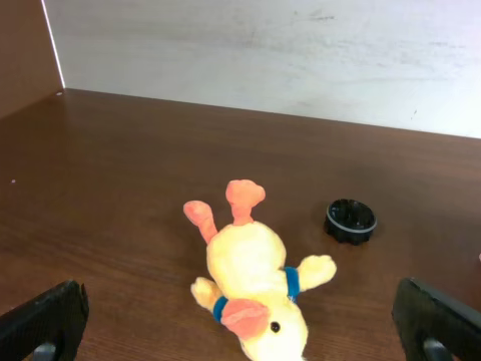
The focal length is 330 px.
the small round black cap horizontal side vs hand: Right
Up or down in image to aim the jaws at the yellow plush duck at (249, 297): Down
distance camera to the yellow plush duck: 239 mm
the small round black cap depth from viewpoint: 354 mm
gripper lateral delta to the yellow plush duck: Right: 5 mm
